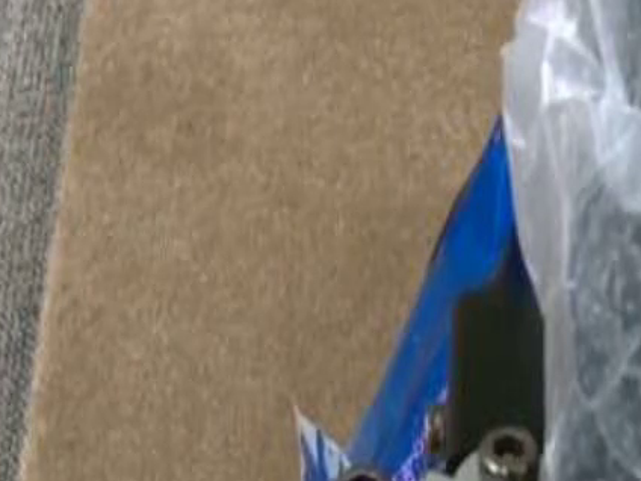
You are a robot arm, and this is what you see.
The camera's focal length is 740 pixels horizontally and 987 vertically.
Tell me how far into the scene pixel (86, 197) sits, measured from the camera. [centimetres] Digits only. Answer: 48.1
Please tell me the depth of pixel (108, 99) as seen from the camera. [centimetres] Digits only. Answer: 50.2
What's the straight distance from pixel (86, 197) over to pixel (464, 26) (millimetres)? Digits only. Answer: 261
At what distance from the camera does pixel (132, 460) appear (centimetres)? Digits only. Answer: 42.7
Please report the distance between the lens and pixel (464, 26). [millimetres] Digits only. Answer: 522
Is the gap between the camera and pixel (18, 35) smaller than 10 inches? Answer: No
